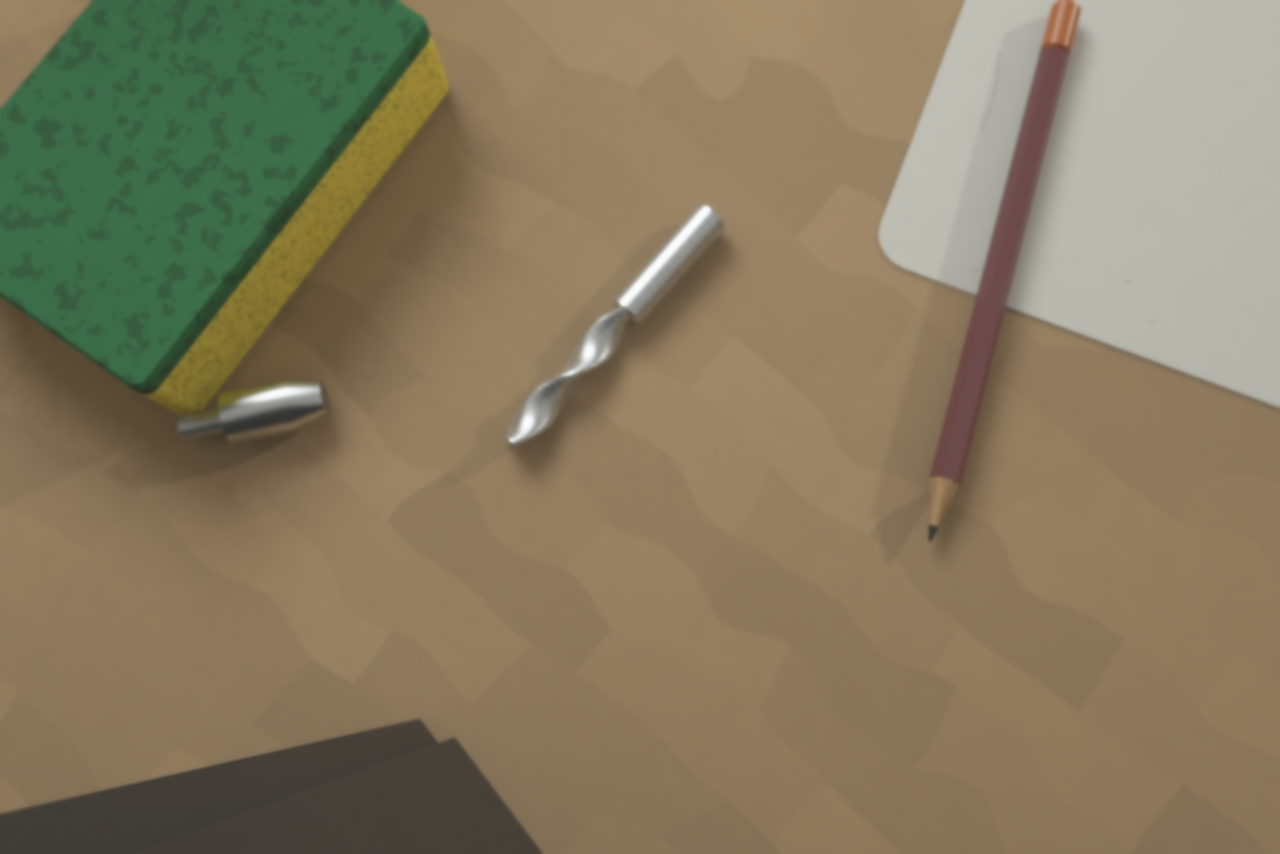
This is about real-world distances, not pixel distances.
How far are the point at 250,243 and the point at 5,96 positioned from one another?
0.304ft

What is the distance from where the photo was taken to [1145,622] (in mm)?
254

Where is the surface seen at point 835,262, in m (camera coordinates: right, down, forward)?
(0.046, -0.038, 0.271)

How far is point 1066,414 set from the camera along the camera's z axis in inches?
10.38

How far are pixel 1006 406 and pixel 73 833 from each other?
0.707 ft

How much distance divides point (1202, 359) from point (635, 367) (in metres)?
0.129

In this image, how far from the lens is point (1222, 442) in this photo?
0.262m

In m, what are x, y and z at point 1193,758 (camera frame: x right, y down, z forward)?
(0.118, 0.071, 0.248)

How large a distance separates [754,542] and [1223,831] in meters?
0.115

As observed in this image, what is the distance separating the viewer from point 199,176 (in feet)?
0.804

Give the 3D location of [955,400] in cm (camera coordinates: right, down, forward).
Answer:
(7.0, -0.6, 25.9)

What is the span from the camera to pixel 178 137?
247 millimetres

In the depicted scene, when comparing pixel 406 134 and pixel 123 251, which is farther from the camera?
pixel 406 134

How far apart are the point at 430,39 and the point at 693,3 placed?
6.7 centimetres

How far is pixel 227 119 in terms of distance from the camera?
0.812 ft

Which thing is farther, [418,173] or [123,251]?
[418,173]

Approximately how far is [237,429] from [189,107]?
0.228 ft

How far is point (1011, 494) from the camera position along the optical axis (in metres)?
0.260

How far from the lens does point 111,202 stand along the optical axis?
24.4 centimetres

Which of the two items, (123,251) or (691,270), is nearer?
(123,251)

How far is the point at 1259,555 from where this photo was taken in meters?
0.257
